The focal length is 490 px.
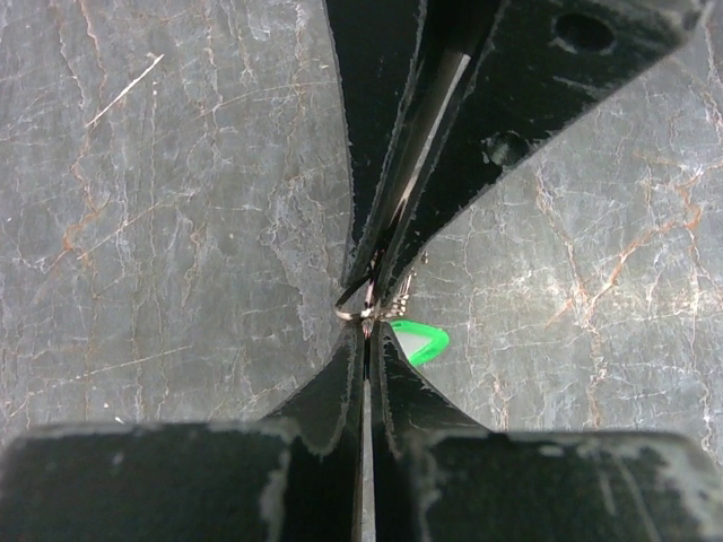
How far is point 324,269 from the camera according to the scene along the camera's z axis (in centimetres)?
27.9

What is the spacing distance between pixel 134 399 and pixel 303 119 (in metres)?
0.191

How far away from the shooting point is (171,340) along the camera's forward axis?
28.2cm

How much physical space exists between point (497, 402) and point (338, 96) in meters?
0.202

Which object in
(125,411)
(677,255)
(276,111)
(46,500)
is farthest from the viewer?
(276,111)

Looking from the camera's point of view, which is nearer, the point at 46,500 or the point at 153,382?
the point at 46,500

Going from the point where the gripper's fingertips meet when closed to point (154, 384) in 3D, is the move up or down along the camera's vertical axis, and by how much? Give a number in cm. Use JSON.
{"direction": "down", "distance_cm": 4.5}

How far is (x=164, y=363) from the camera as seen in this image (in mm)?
279

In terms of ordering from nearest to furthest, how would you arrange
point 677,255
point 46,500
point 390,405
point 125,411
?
point 46,500 → point 390,405 → point 677,255 → point 125,411

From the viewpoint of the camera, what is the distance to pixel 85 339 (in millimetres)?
288

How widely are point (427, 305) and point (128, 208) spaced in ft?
0.630

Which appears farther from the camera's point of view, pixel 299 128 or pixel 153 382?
pixel 299 128

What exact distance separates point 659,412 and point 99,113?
37.4 centimetres

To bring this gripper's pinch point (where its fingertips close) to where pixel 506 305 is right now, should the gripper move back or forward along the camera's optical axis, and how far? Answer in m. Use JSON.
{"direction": "forward", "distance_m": 0.112}

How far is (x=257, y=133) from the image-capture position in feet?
0.995

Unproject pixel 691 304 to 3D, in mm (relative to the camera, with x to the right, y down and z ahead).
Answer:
(173, 17, 249)

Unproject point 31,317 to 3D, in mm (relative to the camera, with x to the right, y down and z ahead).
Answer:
(-198, 28, 296)

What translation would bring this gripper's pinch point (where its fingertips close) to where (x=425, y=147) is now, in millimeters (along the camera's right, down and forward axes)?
(11, -45, -47)

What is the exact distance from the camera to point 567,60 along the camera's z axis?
0.215 ft

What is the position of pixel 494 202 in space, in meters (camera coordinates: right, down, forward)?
(0.075, -0.039, 0.274)

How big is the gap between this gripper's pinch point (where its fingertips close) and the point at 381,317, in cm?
0.7

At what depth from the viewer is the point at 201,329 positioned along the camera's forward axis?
281 mm

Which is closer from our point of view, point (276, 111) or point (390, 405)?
point (390, 405)

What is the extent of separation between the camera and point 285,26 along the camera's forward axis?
1.042 feet

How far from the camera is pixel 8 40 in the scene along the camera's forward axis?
0.344 metres

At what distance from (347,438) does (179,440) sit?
0.131 ft

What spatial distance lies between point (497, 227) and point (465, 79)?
7.90 inches
